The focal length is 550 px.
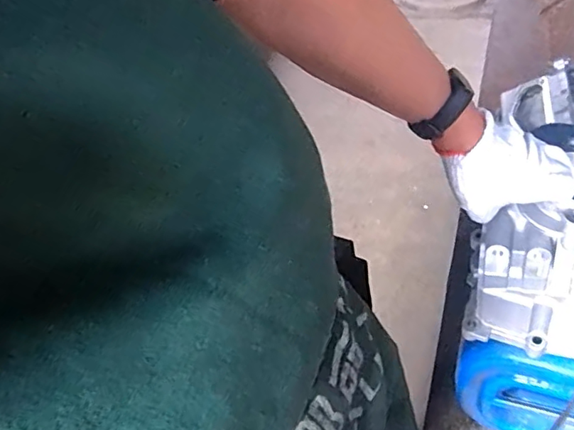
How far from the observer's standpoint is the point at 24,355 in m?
0.154

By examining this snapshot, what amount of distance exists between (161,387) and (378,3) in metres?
0.305

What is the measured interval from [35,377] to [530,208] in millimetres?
448

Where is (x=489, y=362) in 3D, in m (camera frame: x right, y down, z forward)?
(0.235, 0.172, 0.599)

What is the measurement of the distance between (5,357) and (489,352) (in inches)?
21.54

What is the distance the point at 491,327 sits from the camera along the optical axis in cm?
58.1

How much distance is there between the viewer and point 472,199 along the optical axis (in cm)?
46.3

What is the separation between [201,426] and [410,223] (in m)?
1.428

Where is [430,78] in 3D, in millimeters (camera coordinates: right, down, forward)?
(112, -105, 411)

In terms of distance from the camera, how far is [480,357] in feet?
1.980

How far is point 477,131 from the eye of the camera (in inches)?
17.45

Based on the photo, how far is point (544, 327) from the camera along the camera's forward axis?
54.1cm

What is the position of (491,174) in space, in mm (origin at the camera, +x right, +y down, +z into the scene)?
(176, -36, 449)

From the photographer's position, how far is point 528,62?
4.402ft

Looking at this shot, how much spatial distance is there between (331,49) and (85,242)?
0.268 meters

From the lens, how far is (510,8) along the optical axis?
152.4 centimetres

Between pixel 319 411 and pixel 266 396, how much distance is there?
0.095 metres

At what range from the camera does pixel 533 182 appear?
0.455 meters
